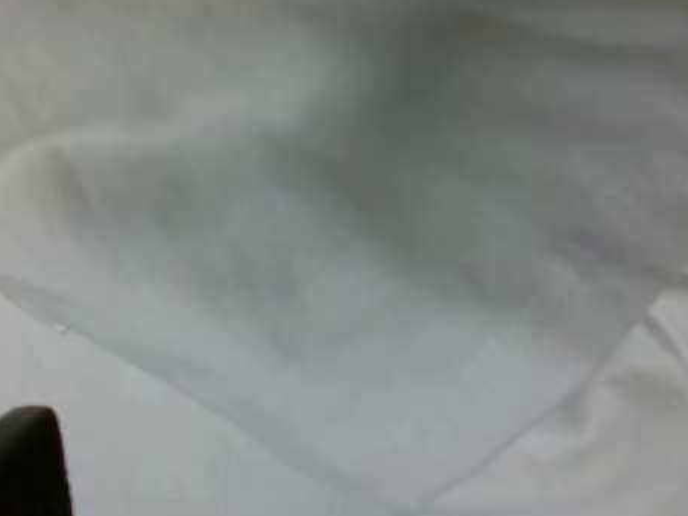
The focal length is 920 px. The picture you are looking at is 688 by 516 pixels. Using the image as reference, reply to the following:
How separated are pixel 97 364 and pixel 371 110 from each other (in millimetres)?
114

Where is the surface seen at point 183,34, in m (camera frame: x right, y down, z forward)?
(-0.039, -0.055, 0.225)

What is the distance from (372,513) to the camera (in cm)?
28.7

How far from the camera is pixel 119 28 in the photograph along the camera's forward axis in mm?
227

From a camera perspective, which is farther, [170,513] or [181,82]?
[170,513]

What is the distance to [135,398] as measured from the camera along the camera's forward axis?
0.913 feet

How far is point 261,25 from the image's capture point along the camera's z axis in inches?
8.75

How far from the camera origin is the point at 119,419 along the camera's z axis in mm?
282

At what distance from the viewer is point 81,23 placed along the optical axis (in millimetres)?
228

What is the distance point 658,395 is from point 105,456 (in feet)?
0.54

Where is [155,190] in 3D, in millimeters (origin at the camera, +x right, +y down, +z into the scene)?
(-48, -17, 239)

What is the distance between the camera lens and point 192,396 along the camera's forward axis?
271mm

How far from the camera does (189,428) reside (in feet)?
0.92

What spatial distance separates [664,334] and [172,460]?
5.88 inches

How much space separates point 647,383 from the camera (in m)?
0.26

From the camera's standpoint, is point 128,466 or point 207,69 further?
point 128,466

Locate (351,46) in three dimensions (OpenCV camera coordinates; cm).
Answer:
(0.2, -5.1, 22.2)

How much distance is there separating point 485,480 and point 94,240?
0.433 ft

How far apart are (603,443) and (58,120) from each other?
17.5cm

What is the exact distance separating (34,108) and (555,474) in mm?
177
